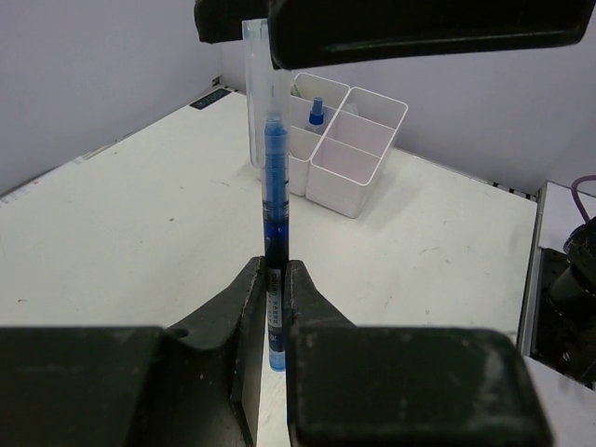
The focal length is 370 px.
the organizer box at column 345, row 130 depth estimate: 589 mm
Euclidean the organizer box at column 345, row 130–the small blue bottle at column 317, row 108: 61 mm
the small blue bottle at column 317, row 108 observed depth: 563 mm
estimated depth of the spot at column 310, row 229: 549 mm
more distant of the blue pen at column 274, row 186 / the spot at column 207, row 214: the spot at column 207, row 214
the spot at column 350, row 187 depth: 530 mm
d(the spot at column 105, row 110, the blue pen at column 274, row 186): 665 mm
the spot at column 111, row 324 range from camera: 418 mm
